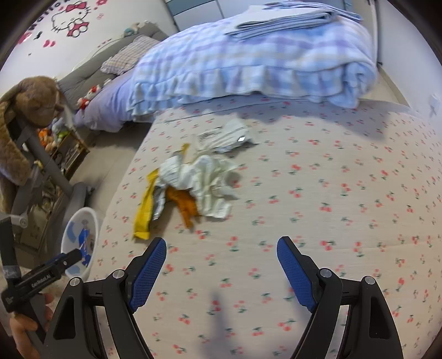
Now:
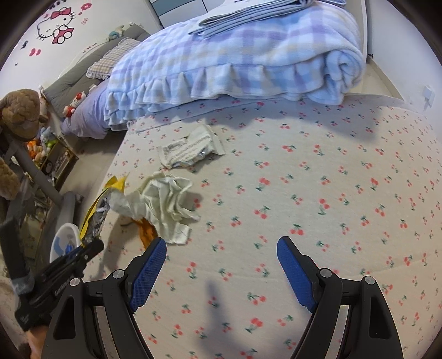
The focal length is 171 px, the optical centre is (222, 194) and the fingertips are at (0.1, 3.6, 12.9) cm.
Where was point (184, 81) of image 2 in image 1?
[220, 76]
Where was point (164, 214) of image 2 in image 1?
[209, 189]
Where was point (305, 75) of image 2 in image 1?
[328, 81]
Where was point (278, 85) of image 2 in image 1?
[304, 88]
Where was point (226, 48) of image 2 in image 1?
[261, 51]
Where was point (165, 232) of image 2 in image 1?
[206, 205]
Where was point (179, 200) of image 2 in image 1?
[224, 177]
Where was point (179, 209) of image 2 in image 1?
[222, 185]
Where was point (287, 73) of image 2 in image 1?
[313, 78]
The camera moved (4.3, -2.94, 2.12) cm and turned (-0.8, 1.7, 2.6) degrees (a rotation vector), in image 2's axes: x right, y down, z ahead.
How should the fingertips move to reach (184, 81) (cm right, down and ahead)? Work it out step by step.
In image 1: (220, 76)
Lens distortion: too large to triangulate
Estimated depth: about 24.3 cm
Right of the camera: about -6.6 cm
Down from the camera: about -19.7 cm
From the fingertips = (right, down, depth) - fingertips = (-6.6, -19.7, 24.3) - (0.1, 3.6, 12.9) = (-6.7, -23.3, 11.4) cm
Would closing now pinch that exact spot? no
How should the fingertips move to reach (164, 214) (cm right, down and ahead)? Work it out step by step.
In image 1: (209, 189)
Lens distortion: small
With the camera's turn undone = (209, 189) rotated by (0.8, -1.7, -2.6) degrees = (204, 187)
Shift in x = 204 - 164 = 40 px
Pixels from centre = 204 - 222 = -18 px
Depth = (focal length * move right - pixels from centre * move ahead) / shift = (171 * 4.3 - (-18) * 2.12) / 40 = (735.3 - (-38.16)) / 40 = 773.46 / 40 = 19.3 cm
Right of the camera: about -6.9 cm
Down from the camera: about 2.4 cm
From the fingertips = (right, down, depth) - fingertips = (-6.9, 2.4, 19.3) - (0.1, 3.6, 12.9) = (-7.0, -1.2, 6.4) cm
Would closing now pinch that exact spot? no
